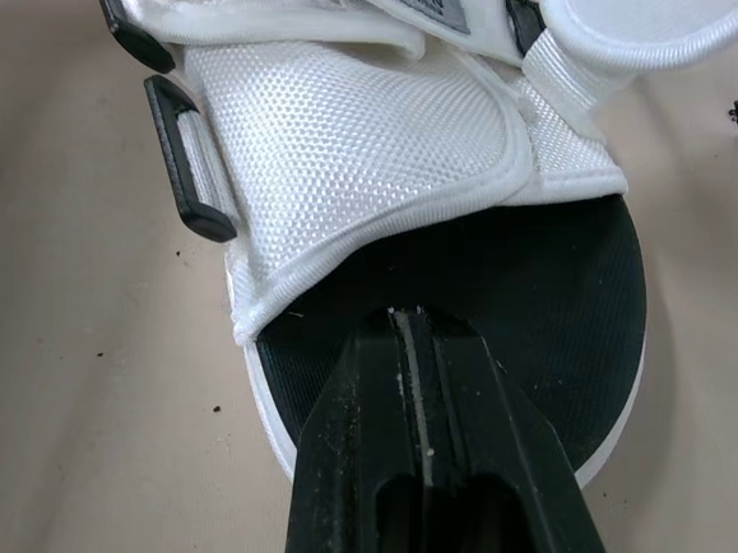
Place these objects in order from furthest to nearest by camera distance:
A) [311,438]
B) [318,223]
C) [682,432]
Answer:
[682,432] > [318,223] > [311,438]

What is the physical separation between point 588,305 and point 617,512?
4.6 centimetres

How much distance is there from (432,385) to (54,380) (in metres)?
0.116

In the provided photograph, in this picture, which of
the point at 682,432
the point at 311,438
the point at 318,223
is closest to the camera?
the point at 311,438

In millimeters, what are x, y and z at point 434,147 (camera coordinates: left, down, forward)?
(-12, -25, 97)

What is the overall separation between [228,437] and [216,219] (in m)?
0.062

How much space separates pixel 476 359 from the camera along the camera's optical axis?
0.229 ft

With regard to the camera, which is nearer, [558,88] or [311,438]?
[311,438]

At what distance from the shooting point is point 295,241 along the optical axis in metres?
0.090

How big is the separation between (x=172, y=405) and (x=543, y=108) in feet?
0.396

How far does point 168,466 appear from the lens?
0.120 m

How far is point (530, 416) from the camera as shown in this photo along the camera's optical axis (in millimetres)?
65

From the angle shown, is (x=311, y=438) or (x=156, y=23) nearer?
(x=311, y=438)

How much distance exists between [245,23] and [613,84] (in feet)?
0.273

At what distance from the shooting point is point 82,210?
6.36 inches

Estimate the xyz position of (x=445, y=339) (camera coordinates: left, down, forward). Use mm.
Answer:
(-11, 9, 73)

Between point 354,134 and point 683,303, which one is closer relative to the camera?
point 354,134

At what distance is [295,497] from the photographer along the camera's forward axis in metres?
0.058

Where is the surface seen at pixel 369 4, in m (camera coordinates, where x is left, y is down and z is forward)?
(0.000, -0.057, 0.105)

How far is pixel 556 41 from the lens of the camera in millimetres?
115

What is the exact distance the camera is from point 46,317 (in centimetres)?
14.3

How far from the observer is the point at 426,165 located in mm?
94

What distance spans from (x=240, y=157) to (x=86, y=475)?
0.281ft
